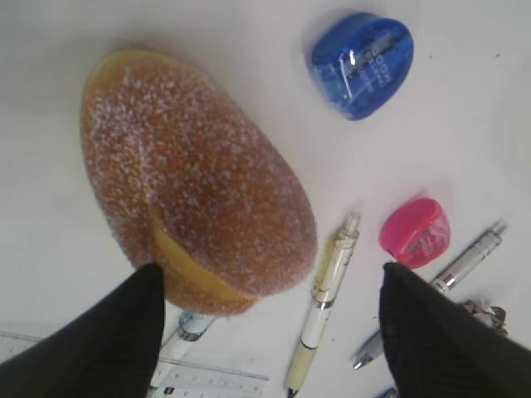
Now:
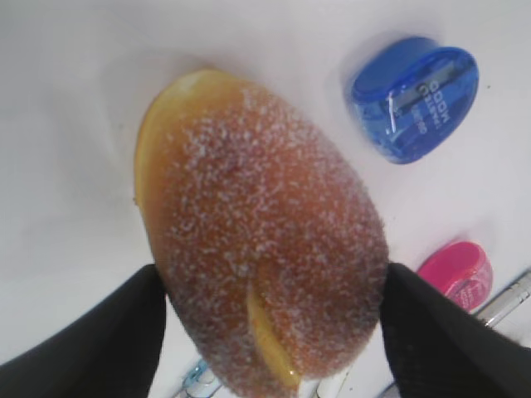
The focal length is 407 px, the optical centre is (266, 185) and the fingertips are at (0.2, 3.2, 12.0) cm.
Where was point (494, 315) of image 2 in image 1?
[460, 271]
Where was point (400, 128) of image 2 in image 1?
[352, 87]
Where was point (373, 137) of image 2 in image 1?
[332, 96]
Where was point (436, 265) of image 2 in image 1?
[399, 219]
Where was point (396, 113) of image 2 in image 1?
[349, 75]
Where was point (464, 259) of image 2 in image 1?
[422, 212]
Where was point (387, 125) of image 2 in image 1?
[340, 84]
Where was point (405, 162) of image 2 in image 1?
[358, 118]
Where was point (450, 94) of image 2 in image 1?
[391, 58]
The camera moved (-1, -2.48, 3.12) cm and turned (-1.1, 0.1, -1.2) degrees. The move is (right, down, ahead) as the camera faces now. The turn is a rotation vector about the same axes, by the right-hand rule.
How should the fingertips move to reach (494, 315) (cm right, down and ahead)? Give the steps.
In image 1: (460, 271)
Lens distortion: small
With the camera's turn undone = (460, 271) rotated by (1.1, -0.1, 1.2) degrees = (457, 267)
Parallax in y = 267 − 315 = -48 px
Pixels from centre = 267 − 185 = 82 px
Depth = (focal length × move down − pixels from centre × move ahead) ÷ parallax = (407 × (-2.48) − 82 × 3.12) ÷ (-48) = (-1009.36 − 255.84) ÷ (-48) = -1265.2 ÷ (-48) = 26.4 cm
Right of the camera ≈ 14.6 cm
Down from the camera ≈ 8.4 cm
Offset = (right, down, depth) − fingertips = (14.6, 8.4, 26.4) − (0.2, 3.2, 12.0) = (14.4, 5.2, 14.4) cm
Would the fingertips close on that exact spot? no
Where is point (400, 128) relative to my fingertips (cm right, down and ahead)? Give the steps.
In image 1: (352, 87)
Lens distortion: small
With the camera's turn undone = (352, 87) rotated by (1.1, -0.1, 1.2) degrees = (354, 81)
Parallax in y = 81 − 128 = -47 px
Pixels from centre = 81 − 185 = -104 px
Depth = (focal length × move down − pixels from centre × move ahead) ÷ parallax = (407 × (-2.48) − (-104) × 3.12) ÷ (-47) = (-1009.36 − (-324.48)) ÷ (-47) = -684.88 ÷ (-47) = 14.6 cm
Right of the camera = (x − centre x) × depth ÷ focal length = (400 − 266) × 14.6 ÷ 407 = 4.8 cm
Down from the camera = (y − centre y) × depth ÷ focal length = (128 − 185) × 14.6 ÷ 407 = -2.0 cm
Offset = (right, down, depth) − fingertips = (4.8, -2.0, 14.6) − (0.2, 3.2, 12.0) = (4.6, -5.2, 2.6) cm
Would the fingertips close on that exact spot? no
